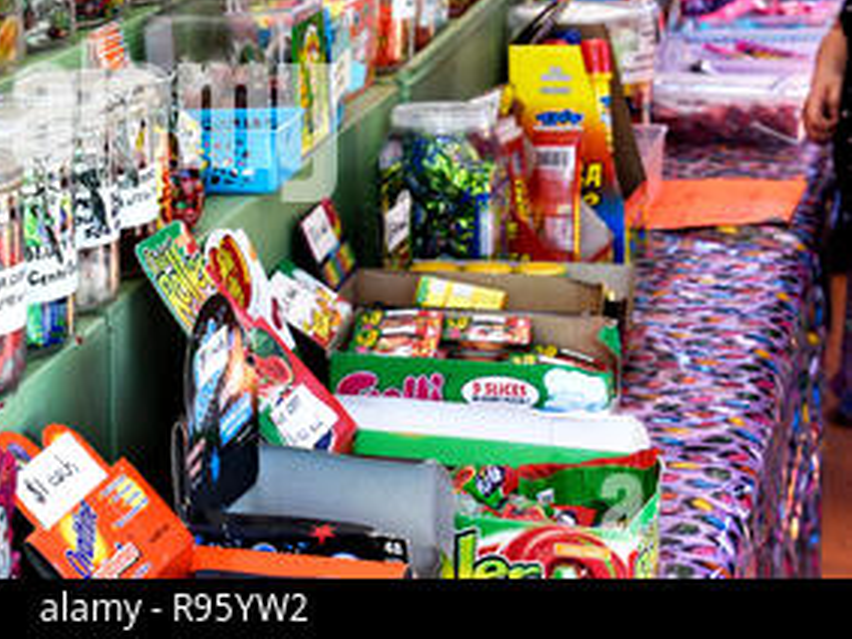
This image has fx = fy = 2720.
From the camera's viewpoint, the farther of the red packet seen at (97, 516) and the cardboard display box seen at (489, 378) is the cardboard display box.
